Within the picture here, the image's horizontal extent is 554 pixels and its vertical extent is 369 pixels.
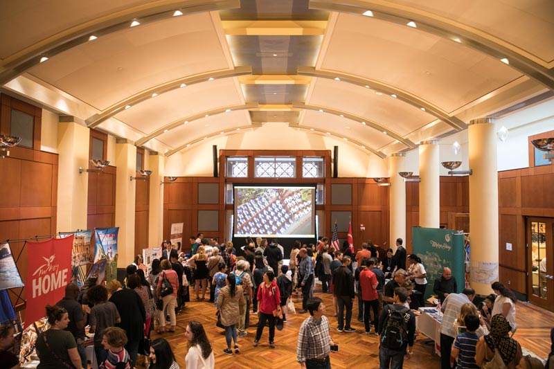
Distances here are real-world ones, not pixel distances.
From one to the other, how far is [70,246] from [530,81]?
805cm

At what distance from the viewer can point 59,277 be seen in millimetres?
6227

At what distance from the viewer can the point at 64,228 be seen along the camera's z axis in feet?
25.9

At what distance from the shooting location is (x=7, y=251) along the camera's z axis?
17.7 feet

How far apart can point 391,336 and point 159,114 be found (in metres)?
8.83

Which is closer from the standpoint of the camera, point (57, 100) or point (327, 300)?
point (57, 100)

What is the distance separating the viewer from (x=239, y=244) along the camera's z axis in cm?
1530

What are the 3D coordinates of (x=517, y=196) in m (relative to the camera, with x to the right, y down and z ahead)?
(6.42, 0.33, 10.38)

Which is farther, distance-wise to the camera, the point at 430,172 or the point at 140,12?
the point at 430,172

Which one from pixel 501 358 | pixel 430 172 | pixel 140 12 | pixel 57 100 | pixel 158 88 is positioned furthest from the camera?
pixel 430 172

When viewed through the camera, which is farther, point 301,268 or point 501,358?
point 301,268

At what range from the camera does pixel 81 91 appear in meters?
7.57

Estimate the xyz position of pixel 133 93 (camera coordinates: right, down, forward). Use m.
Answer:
(-3.18, -2.03, 8.64)

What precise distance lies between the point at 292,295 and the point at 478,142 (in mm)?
5753

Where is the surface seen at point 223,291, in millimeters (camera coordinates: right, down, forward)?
(-818, 1636, 5930)

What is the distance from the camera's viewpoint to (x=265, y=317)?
249 inches

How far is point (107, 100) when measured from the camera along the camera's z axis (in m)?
8.47

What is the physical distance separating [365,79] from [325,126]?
5787 mm

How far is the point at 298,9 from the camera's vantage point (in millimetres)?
7031

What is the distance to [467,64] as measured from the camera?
259 inches

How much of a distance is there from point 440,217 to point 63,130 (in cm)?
1277

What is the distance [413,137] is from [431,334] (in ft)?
21.8

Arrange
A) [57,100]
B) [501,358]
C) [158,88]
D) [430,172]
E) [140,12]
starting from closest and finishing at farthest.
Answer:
1. [501,358]
2. [140,12]
3. [57,100]
4. [158,88]
5. [430,172]
